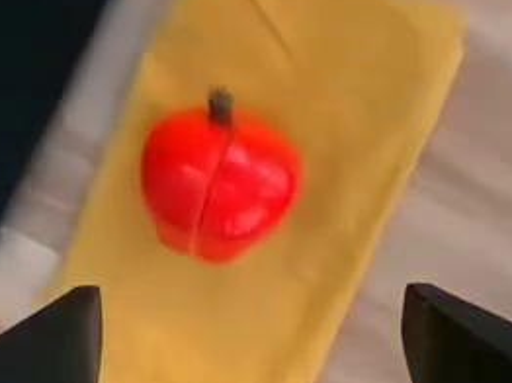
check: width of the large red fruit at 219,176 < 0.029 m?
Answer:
no
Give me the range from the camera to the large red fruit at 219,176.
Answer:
8.7 in
